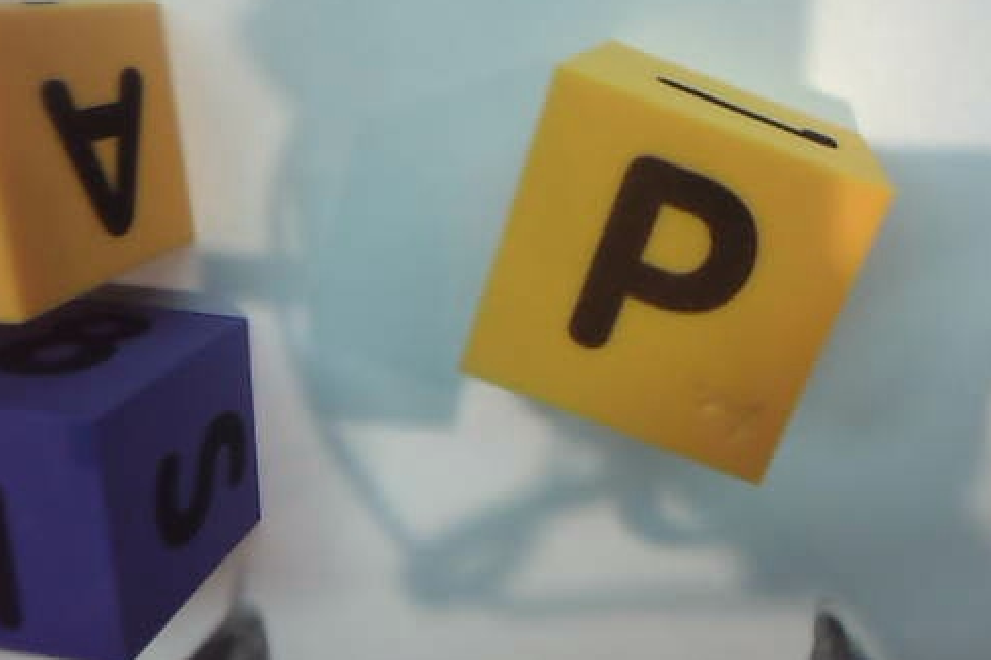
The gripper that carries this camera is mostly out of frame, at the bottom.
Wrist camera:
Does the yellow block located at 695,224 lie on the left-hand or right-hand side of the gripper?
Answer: Right, that's it.
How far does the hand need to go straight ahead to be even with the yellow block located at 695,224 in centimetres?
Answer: Estimated 5.5 centimetres.
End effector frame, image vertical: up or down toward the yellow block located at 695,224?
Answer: Nudge it up.
